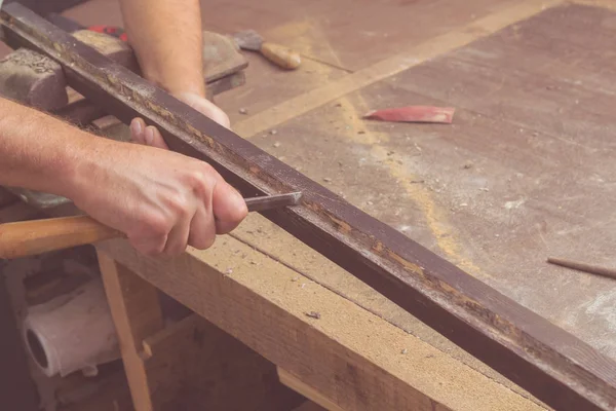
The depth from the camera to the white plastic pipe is 1.66 metres.
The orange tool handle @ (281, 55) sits 1.79 metres from the camera.
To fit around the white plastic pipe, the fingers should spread 0.11 metres.
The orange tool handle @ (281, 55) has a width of 0.03 metres.
